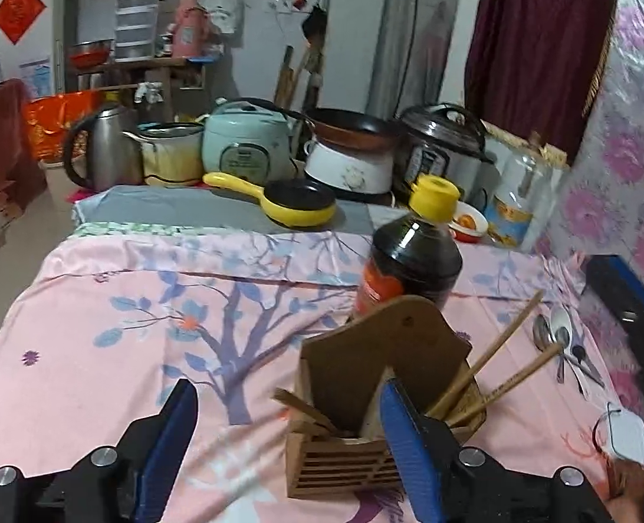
Q: Tell me if the dark sauce bottle seen at (413, 258) is nearer to the camera than 41 centimeters.
(a) No (b) Yes
A: b
Q: Camera-to-spot at (563, 332) range?
(a) 31.7 centimeters (b) 55.2 centimeters
A: b
Q: Work out how far the wooden utensil holder seen at (342, 459) is from the camera's viewpoint.
(a) 12.6 centimeters (b) 49.0 centimeters (c) 24.8 centimeters (d) 96.6 centimeters
A: c
